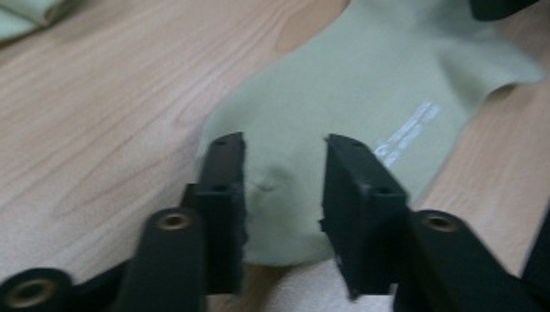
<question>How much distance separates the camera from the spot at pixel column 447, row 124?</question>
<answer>0.158 meters</answer>
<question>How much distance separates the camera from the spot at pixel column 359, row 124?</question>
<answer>0.148 meters</answer>
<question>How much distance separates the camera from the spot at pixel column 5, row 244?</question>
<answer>0.099 meters</answer>
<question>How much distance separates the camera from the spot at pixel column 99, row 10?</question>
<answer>0.149 meters</answer>
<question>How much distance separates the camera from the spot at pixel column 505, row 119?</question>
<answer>0.173 meters</answer>
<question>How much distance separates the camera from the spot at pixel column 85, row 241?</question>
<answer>0.105 meters</answer>
